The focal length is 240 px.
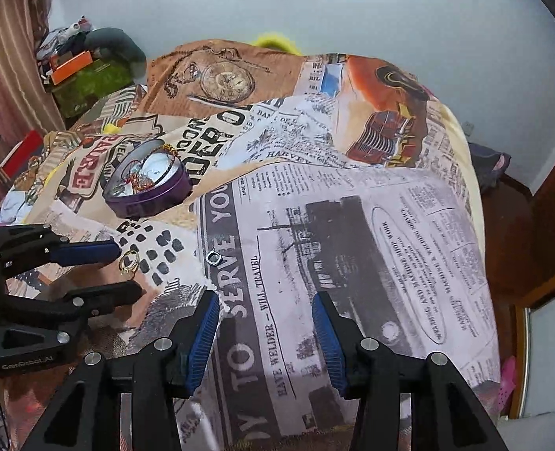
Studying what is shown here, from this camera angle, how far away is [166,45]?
1110 mm

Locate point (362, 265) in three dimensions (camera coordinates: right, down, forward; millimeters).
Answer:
(66, 30, 180)

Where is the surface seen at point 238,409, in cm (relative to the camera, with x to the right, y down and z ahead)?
(-1.9, 9.5, 9.9)

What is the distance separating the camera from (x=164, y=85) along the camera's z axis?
45.7 cm

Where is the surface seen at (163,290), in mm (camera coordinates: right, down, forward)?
(-77, 44, 148)

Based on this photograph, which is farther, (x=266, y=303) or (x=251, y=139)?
(x=251, y=139)

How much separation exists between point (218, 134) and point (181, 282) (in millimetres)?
232

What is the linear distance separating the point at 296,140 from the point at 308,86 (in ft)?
1.10

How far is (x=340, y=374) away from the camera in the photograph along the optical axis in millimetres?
69

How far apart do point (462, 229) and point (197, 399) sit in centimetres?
27.8

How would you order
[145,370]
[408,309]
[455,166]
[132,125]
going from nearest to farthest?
[145,370]
[408,309]
[455,166]
[132,125]

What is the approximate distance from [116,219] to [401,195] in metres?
0.32

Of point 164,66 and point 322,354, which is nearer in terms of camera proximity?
point 322,354

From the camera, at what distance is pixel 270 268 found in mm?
169

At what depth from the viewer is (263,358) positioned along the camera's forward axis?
0.408 ft

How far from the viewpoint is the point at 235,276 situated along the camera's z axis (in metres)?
0.16

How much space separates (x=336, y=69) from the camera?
551 mm

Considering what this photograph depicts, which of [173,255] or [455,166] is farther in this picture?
[455,166]

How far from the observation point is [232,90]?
0.49 metres

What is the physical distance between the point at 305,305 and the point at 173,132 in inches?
11.48

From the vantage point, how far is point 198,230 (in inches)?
6.96

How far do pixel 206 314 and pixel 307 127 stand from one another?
306mm

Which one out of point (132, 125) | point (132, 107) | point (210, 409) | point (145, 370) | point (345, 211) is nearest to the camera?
point (145, 370)
